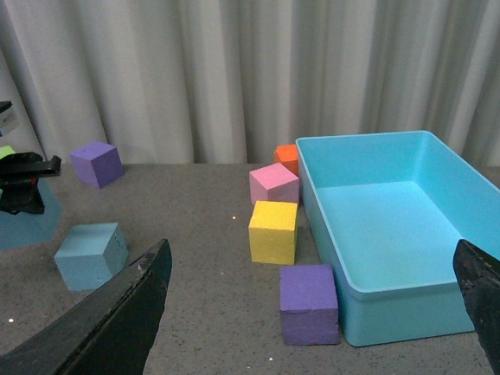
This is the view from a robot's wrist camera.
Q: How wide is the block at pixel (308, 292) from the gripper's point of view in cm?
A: ~5.6 centimeters
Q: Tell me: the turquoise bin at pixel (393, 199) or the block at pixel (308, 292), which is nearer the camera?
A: the block
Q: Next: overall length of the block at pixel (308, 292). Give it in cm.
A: ~8.1 centimeters
